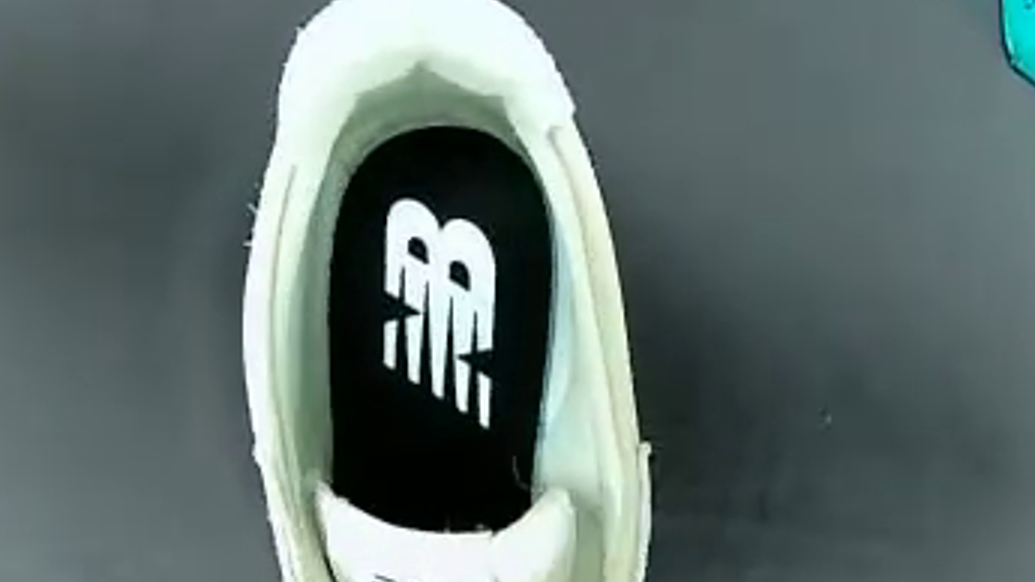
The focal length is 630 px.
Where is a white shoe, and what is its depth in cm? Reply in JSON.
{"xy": [448, 451], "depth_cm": 16.7}
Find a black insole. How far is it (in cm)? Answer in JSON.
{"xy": [442, 238], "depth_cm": 15.9}
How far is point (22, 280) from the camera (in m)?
0.188
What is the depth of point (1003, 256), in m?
0.217
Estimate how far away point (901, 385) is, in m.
0.221
